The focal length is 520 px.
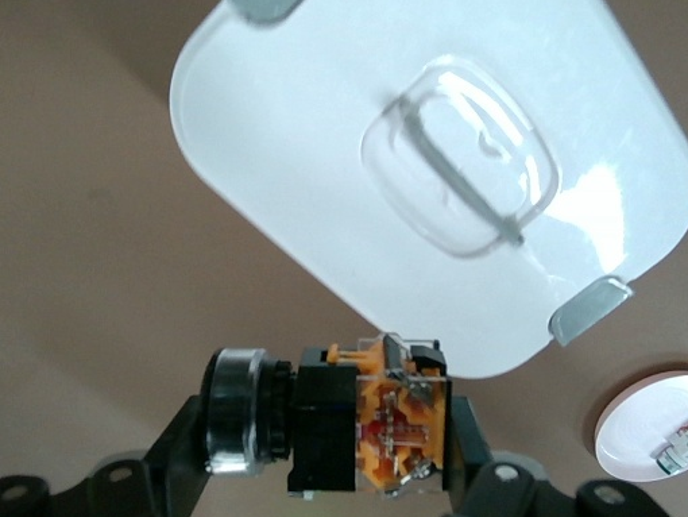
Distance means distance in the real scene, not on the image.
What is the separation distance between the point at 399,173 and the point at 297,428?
0.710 feet

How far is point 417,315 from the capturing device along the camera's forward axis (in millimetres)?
375

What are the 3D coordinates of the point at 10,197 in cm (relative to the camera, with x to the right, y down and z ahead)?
(-29.3, -5.4, 46.3)

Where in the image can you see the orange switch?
(389, 428)

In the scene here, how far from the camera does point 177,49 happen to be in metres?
0.416

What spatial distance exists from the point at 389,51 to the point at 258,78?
7.4 cm

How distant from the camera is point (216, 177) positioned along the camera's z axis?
31.6 cm

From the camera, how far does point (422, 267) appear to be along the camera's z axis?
356mm

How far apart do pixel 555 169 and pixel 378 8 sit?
5.90 inches

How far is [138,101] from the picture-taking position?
433mm

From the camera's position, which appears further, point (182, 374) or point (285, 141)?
point (182, 374)

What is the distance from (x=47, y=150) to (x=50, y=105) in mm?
39

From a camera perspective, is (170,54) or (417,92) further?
(170,54)

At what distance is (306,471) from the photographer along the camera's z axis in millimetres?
136

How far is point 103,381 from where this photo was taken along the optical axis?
564mm

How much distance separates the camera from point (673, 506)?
76.6 cm

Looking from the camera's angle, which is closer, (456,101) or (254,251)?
(456,101)

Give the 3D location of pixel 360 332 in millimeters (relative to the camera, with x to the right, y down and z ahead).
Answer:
(18, 79, 562)
